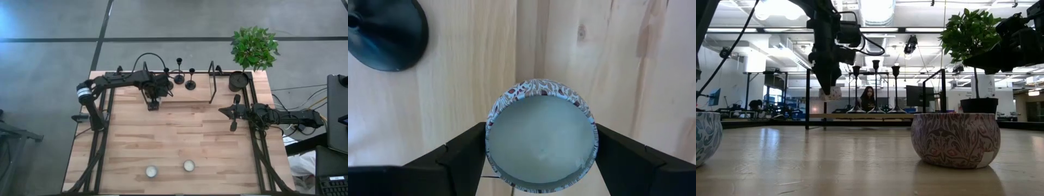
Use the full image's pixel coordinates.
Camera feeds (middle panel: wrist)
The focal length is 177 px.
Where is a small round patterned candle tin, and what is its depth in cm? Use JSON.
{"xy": [539, 138], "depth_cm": 8.6}
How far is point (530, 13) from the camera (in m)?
0.179
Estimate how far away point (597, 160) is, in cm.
9.6
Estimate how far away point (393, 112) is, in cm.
15.5
